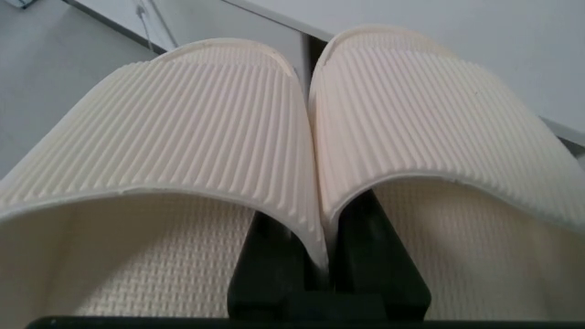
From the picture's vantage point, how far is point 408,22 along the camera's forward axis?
312 millimetres

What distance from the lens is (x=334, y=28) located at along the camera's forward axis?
310 millimetres

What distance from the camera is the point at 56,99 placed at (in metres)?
1.391
